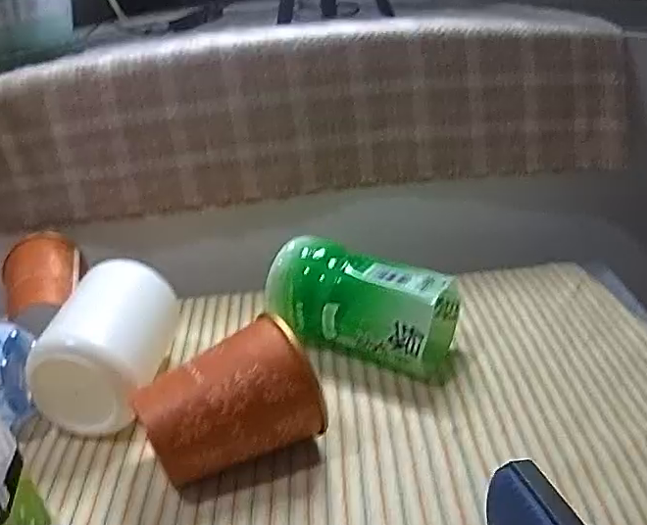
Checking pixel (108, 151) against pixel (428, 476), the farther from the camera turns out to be pixel (108, 151).
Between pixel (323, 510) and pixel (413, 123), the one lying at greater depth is pixel (413, 123).
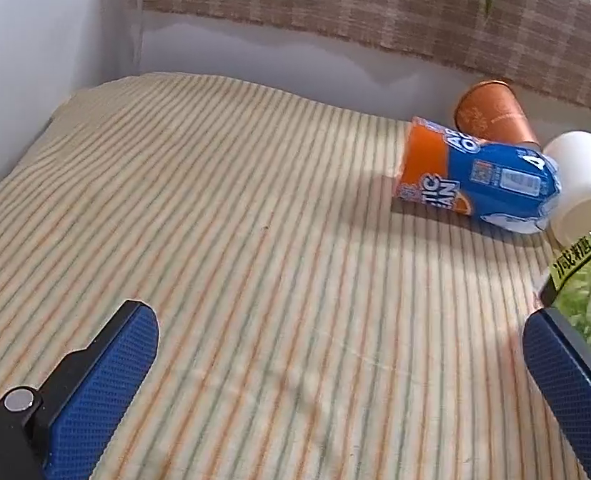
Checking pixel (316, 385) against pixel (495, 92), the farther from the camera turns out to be pixel (495, 92).
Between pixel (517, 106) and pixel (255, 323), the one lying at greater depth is pixel (517, 106).
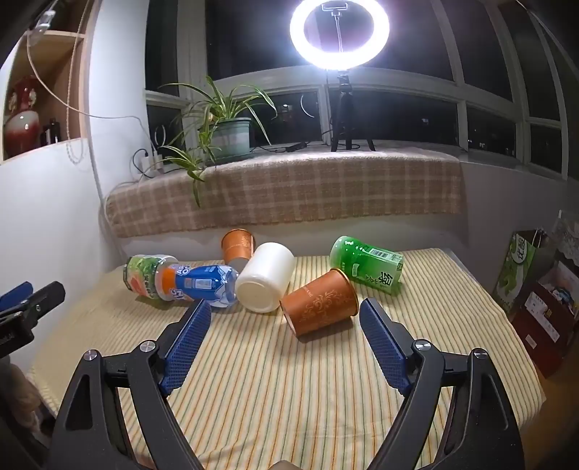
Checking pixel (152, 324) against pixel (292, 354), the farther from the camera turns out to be pixel (152, 324).
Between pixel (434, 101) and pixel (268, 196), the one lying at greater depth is pixel (434, 101).
